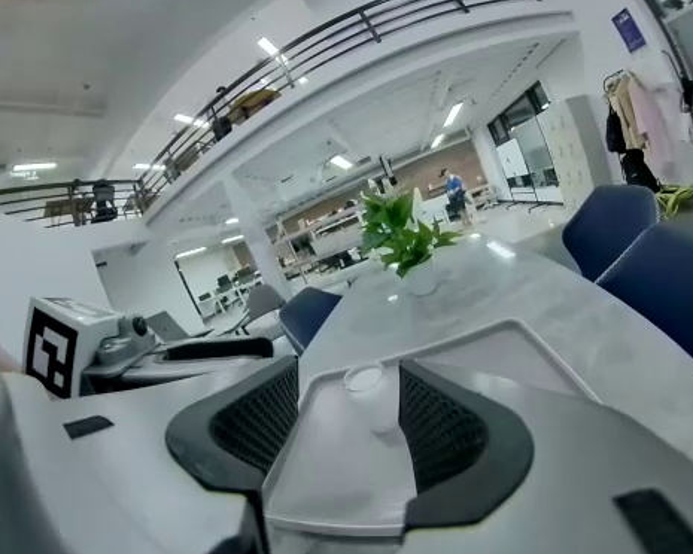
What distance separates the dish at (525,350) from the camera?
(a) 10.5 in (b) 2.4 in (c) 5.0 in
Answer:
a
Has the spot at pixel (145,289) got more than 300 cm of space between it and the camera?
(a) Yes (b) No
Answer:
a
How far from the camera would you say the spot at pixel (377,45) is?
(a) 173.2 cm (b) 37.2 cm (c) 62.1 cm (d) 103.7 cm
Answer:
a
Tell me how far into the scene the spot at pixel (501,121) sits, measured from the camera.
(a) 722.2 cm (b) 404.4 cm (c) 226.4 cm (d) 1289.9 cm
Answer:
b
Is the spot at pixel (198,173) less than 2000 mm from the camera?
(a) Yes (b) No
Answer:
b
